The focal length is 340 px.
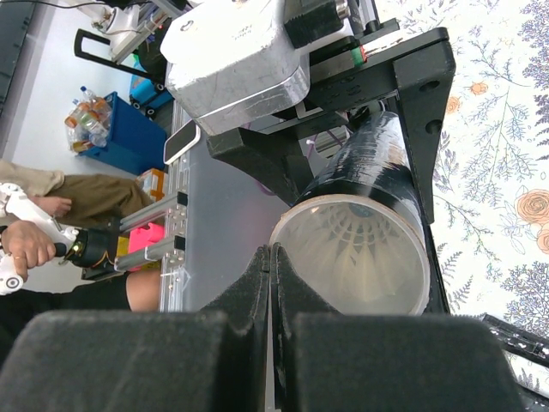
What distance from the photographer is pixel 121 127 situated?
213.0cm

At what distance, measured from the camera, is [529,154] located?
1.263ft

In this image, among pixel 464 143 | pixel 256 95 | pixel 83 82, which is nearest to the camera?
pixel 256 95

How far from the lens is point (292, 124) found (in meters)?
0.204

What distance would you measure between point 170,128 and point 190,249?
1981 millimetres

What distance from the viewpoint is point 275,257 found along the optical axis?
4.95 inches

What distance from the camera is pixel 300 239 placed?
0.535ft

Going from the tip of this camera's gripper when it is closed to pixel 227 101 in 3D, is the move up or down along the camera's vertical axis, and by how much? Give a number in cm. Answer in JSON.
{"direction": "up", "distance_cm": 5.3}

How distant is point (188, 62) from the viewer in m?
0.101

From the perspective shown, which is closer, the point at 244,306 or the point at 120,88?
the point at 244,306

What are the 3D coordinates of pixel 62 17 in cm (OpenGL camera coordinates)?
(-144.8, 130.8, -226.8)

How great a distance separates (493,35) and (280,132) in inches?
16.51

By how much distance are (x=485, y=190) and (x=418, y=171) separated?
10.96 inches

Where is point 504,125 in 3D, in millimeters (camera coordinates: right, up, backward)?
(283, 103, -410)

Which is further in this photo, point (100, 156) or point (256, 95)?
point (100, 156)

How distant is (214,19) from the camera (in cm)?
10.1

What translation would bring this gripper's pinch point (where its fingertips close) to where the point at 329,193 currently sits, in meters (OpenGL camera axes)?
(0.027, 0.027, -0.005)

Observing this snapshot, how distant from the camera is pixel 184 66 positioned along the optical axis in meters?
0.102

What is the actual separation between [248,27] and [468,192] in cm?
40.7

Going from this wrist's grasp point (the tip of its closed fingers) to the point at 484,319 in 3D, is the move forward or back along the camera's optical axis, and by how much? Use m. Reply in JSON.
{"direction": "forward", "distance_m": 0.198}

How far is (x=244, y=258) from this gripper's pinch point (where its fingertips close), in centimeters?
48.5

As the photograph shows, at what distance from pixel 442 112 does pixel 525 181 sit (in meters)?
0.305

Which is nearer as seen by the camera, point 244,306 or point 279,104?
point 244,306

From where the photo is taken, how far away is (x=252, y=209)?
647 mm

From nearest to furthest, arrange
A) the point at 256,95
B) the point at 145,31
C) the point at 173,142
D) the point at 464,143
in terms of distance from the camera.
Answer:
the point at 256,95 < the point at 464,143 < the point at 173,142 < the point at 145,31

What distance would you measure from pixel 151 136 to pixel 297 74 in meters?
2.427

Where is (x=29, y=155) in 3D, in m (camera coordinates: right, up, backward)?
(-1.433, 0.315, -1.946)
